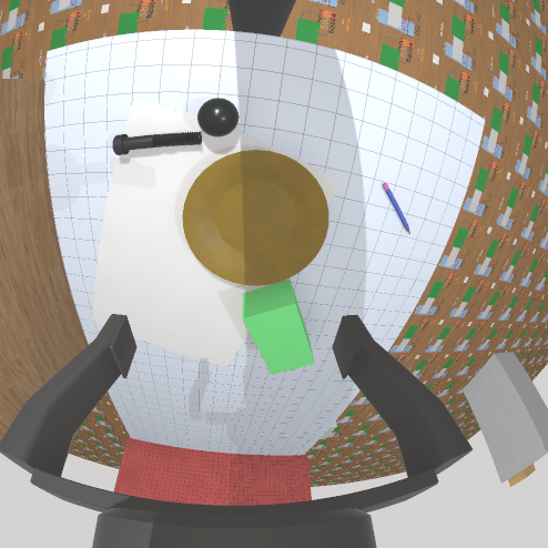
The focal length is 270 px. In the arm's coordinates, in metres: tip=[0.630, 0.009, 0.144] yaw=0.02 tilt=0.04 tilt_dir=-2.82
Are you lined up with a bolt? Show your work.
Bolt: at (154, 141)
Where the gripper would land: (242, 197)
Offset right in the image ≈ -0.097 m
Offset up in the image ≈ 0.072 m
Image right, in the arm's axes = (cos(yaw), sin(yaw)) = (cos(0.02), sin(0.02)) = (1.000, 0.020)
Image up, in the arm's axes = (-sin(yaw), cos(yaw)) = (-0.020, 1.000)
Move = offset right × image right + offset up × image up = -0.097 × (1.000, 0.020) + 0.072 × (-0.020, 1.000) = (-0.098, 0.070) m
Target = tip + move = (0.630, 0.009) + (-0.098, 0.070) = (0.532, 0.079) m
Length of the move = √((-0.098)² + 0.070²) = 0.120 m
Lined up (within 0.02 m)? 0.120 ≥ 0.02, so no
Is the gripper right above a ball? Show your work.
Ball: at (217, 117)
Where the gripper would land: (242, 197)
Offset right in the image ≈ -0.024 m
Offset up in the image ≈ 0.096 m
Image right, in the arm's axes = (cos(yaw), sin(yaw)) = (cos(0.02), sin(0.02)) = (1.000, 0.020)
Image up, in the arm's axes = (-sin(yaw), cos(yaw)) = (-0.020, 1.000)
Move = offset right × image right + offset up × image up = -0.024 × (1.000, 0.020) + 0.096 × (-0.020, 1.000) = (-0.026, 0.096) m
Target = tip + move = (0.630, 0.009) + (-0.026, 0.096) = (0.604, 0.105) m
Length of the move = √((-0.026)² + 0.096²) = 0.099 m
Lined up (within 0.02 m)? 0.099 ≥ 0.02, so no
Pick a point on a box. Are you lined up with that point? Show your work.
Box: at (277, 326)
Where the gripper would land: (242, 197)
Offset right in the image ≈ 0.051 m
Offset up in the image ≈ -0.155 m
Image right, in the arm's axes = (cos(yaw), sin(yaw)) = (cos(0.02), sin(0.02)) = (1.000, 0.020)
Image up, in the arm's axes = (-sin(yaw), cos(yaw)) = (-0.020, 1.000)
Move = offset right × image right + offset up × image up = 0.051 × (1.000, 0.020) + (-0.155) × (-0.020, 1.000) = (0.054, -0.154) m
Target = tip + move = (0.630, 0.009) + (0.054, -0.154) = (0.684, -0.145) m
Length of the move = √(0.054² + (-0.154)²) = 0.163 m
Lined up (within 0.02 m)? 0.163 ≥ 0.02, so no
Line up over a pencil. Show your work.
Pencil: at (396, 206)
Where the gripper would land: (242, 197)
Offset right in the image ≈ 0.201 m
Offset up in the image ≈ 0.005 m (measured parallel to the ground, though from here the point appears below the landing spot)
Image right, in the arm's axes = (cos(yaw), sin(yaw)) = (cos(0.02), sin(0.02)) = (1.000, 0.020)
Image up, in the arm's axes = (-sin(yaw), cos(yaw)) = (-0.020, 1.000)
Move = offset right × image right + offset up × image up = 0.201 × (1.000, 0.020) + 0.005 × (-0.020, 1.000) = (0.201, 0.009) m
Target = tip + move = (0.630, 0.009) + (0.201, 0.009) = (0.831, 0.018) m
Length of the move = √(0.201² + 0.009²) = 0.201 m
Lined up before moving (within 0.02 m)? 0.201 ≥ 0.02, so no
